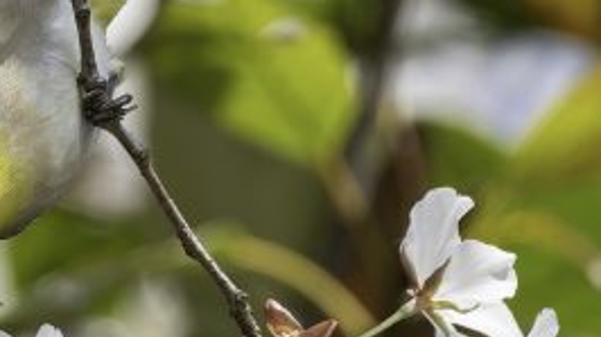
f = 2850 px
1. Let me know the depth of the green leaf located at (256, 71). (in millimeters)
664
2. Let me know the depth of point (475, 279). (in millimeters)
436
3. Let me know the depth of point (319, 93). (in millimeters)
656
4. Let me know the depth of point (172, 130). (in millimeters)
741
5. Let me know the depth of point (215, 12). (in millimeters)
670
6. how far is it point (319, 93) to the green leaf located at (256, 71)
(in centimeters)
1.8
